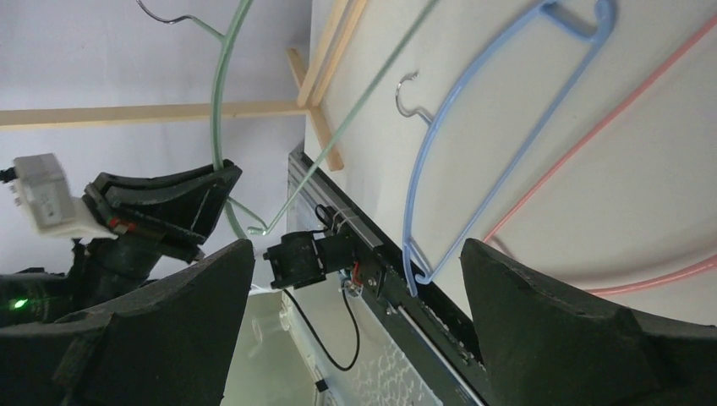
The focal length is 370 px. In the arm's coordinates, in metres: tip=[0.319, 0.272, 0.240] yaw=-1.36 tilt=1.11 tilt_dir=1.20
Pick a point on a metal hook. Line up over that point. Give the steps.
Metal hook: pixel (419, 110)
Spot straight below the gripper: (633, 167)
Gap right in the image ≈ -0.239 m
Gap up in the image ≈ 0.014 m
Image right, in the arm's axes = (cos(yaw), sin(yaw)) = (cos(-1.36), sin(-1.36)) = (0.209, -0.978)
Image up, in the arm's axes = (-sin(yaw), cos(yaw)) = (0.978, 0.209)
Move = gap right × image right + gap up × image up = -0.239 × (0.209, -0.978) + 0.014 × (0.978, 0.209) = (-0.036, 0.237) m
Goal = tip + move = (0.319, 0.272) + (-0.036, 0.237) = (0.283, 0.509) m
Length of the move = √((-0.036)² + 0.237²) = 0.240 m
Lined up to begin with (within 0.02 m)? 0.240 ≥ 0.02, so no
